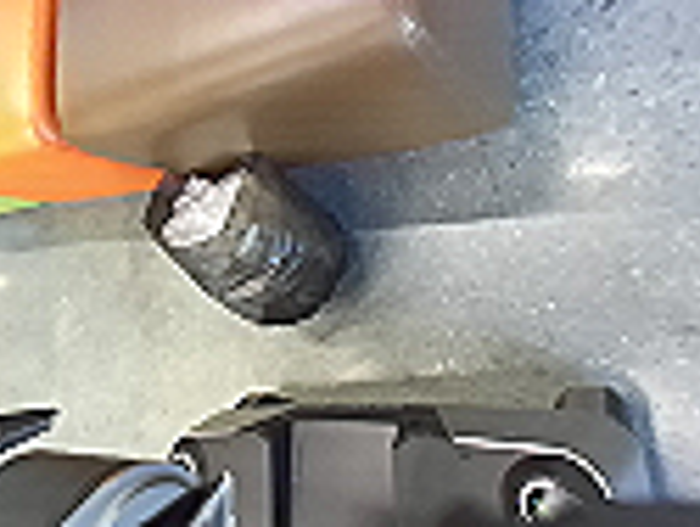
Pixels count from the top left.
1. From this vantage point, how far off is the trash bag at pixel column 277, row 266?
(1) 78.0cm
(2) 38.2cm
1
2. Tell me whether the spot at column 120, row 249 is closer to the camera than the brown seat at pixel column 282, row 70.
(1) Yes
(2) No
2
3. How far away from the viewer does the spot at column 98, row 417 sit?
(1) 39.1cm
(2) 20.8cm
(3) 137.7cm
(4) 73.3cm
3
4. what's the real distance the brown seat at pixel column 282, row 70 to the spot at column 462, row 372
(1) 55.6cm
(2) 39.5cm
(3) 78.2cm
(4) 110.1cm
1
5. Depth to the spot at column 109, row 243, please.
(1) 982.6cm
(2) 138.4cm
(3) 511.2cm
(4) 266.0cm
2
